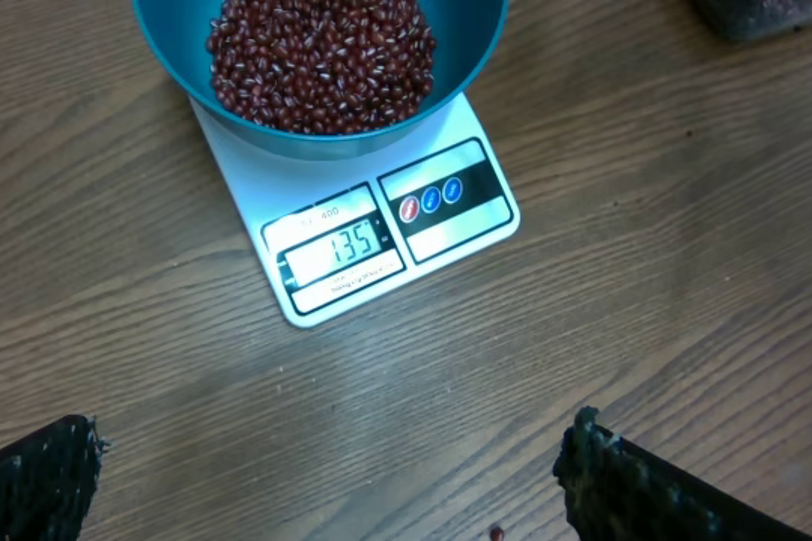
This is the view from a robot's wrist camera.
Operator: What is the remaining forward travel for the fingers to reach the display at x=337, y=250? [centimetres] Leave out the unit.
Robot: 18.5
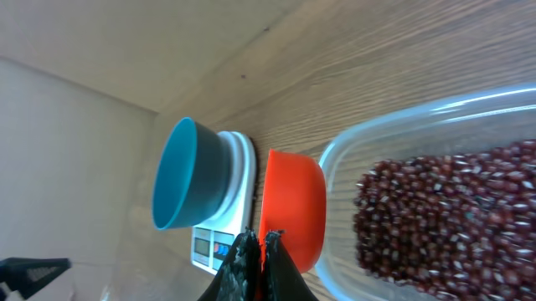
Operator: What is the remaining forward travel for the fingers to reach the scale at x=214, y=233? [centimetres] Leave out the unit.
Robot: 25.1
